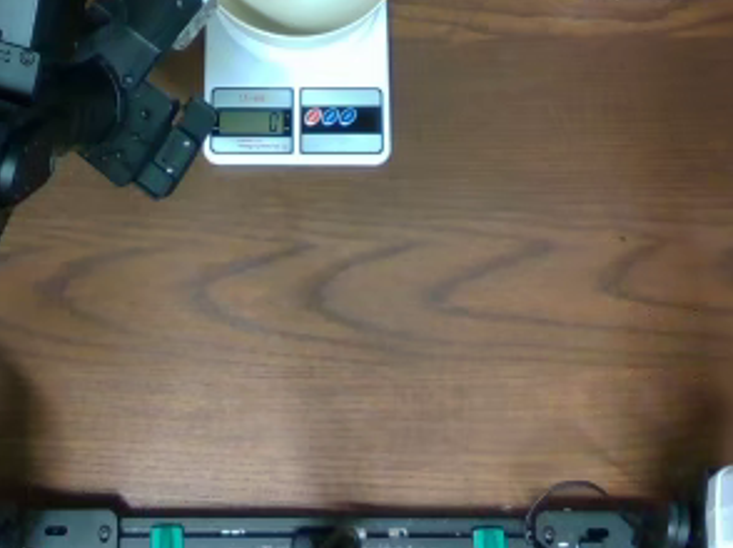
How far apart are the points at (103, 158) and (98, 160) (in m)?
0.004
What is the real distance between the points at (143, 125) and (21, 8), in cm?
14.1
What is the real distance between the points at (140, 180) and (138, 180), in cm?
0.2
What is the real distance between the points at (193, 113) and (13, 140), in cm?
17.9
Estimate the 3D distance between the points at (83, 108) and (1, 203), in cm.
10.7
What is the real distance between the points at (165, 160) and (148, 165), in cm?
1.3
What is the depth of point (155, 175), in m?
0.69
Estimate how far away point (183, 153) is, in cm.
68.0
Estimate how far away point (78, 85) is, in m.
0.62
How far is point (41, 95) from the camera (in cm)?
58.7
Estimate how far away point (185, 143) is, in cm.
67.8
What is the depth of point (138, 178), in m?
0.69
